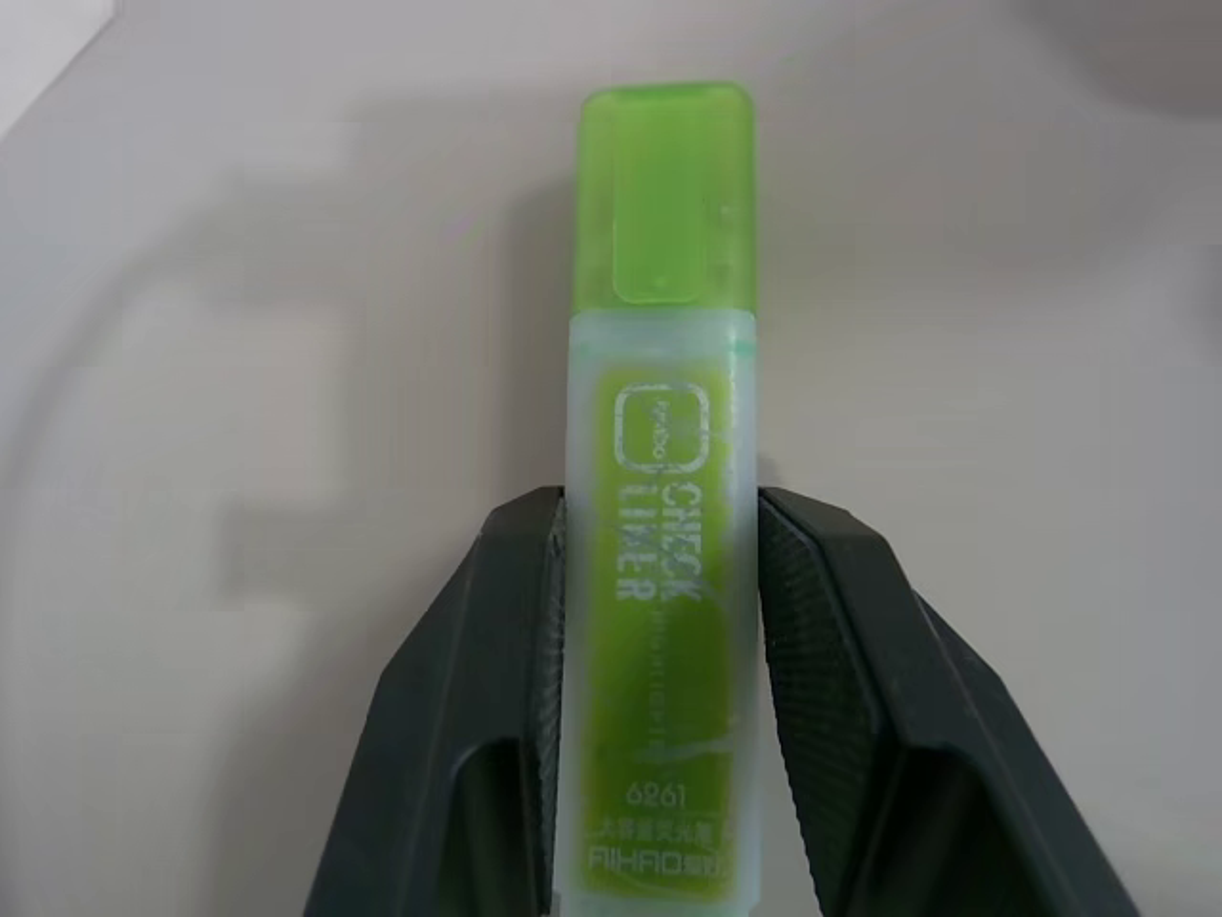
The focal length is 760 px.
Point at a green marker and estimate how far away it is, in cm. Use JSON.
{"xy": [659, 812], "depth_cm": 8.5}
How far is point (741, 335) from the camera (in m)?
0.092
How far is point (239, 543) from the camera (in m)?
0.114
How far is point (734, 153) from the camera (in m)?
0.095
